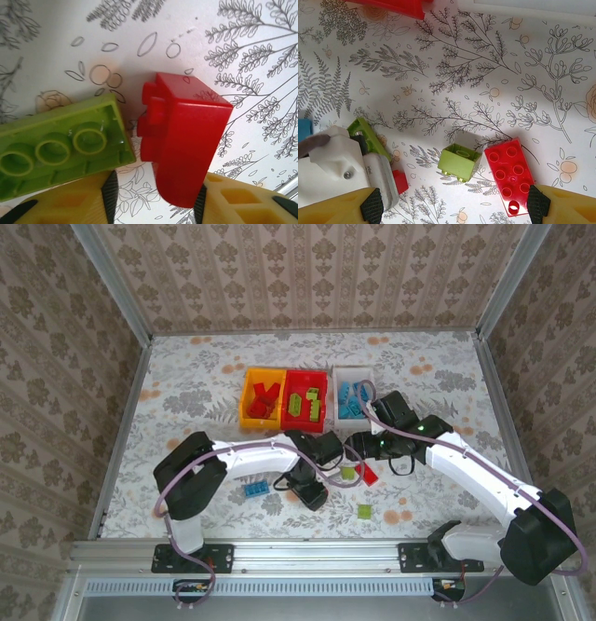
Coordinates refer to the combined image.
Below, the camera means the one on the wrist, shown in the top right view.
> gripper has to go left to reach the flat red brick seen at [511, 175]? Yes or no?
No
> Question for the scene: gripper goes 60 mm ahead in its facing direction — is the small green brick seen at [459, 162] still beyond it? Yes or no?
Yes
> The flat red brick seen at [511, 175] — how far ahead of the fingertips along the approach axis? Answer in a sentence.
To be level with the flat red brick seen at [511, 175], the gripper must still advance 72 mm.
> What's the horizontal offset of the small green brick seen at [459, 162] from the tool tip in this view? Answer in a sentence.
With respect to the gripper tips, the lateral displacement of the small green brick seen at [459, 162] is 6 mm to the right.
